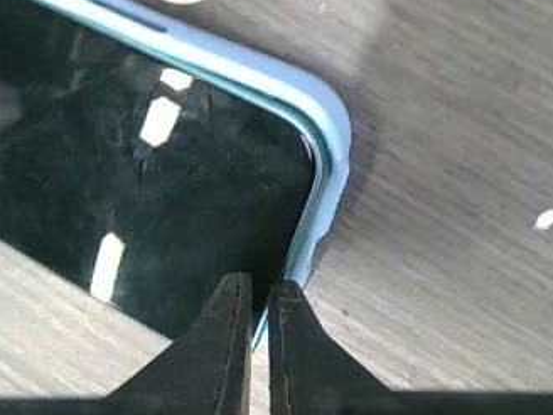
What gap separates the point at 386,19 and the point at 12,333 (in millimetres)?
168

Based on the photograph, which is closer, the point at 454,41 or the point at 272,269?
the point at 454,41

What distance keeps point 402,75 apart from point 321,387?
2.47 inches

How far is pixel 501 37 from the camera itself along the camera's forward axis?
111mm

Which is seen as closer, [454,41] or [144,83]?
[454,41]

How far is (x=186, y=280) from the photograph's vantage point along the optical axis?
0.159 meters

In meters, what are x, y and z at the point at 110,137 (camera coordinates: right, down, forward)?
(-0.037, -0.016, 0.147)

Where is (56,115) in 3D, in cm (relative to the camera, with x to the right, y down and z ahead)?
(-5.0, -2.1, 15.1)

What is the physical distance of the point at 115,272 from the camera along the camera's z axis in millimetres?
168

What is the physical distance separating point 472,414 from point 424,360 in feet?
0.406

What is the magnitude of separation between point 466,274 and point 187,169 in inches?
2.46

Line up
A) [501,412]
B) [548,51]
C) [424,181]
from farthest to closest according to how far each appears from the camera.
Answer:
[424,181]
[548,51]
[501,412]

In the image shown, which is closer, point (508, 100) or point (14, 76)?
point (508, 100)

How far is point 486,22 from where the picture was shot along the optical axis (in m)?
0.111

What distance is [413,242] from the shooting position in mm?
138

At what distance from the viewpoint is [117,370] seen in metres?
0.206

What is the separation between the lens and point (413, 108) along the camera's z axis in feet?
0.406

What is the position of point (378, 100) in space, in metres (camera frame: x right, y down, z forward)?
(0.019, -0.020, 0.126)

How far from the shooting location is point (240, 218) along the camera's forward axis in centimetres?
14.2

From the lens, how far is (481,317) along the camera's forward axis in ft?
0.461

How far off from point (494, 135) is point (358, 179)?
0.095 ft

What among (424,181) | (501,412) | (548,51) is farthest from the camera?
(424,181)

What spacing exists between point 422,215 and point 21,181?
100mm
